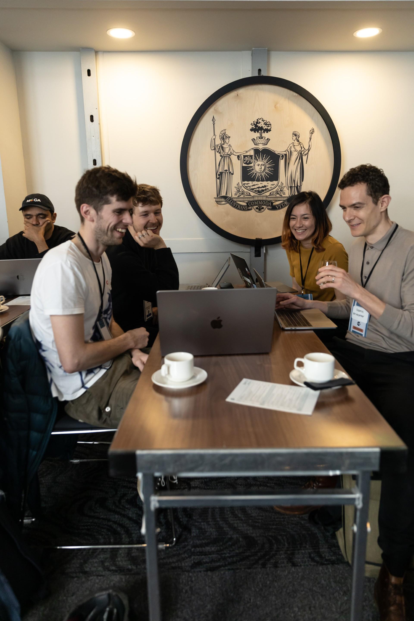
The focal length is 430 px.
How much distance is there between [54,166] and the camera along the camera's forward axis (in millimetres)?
2957

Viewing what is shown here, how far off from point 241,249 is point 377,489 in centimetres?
201

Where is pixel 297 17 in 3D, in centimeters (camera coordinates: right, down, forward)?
(49, -159, 232)

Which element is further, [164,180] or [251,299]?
[164,180]

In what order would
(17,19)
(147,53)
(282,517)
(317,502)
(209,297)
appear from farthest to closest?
1. (147,53)
2. (17,19)
3. (282,517)
4. (209,297)
5. (317,502)

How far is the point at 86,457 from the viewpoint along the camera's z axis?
2244 mm

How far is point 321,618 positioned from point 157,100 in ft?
9.59

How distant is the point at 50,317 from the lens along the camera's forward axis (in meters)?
1.41

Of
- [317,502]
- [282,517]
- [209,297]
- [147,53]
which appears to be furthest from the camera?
[147,53]

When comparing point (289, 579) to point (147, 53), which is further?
point (147, 53)

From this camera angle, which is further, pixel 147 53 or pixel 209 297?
pixel 147 53

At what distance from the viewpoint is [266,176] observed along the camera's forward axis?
2982 millimetres

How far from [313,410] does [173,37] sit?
97.2 inches

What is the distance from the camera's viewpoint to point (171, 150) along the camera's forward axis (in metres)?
2.95

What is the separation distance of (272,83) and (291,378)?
7.75 ft

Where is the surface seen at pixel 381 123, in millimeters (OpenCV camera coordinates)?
(1226, -1309, 2988)

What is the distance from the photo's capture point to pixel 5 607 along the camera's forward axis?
1262mm

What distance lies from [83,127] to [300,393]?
2553 mm

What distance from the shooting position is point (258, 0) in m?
2.08

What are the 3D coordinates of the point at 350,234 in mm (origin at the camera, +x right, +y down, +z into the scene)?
(1063, -560, 3156)

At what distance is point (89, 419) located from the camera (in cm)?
151

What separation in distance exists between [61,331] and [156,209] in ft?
4.16

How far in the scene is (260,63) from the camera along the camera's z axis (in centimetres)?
282
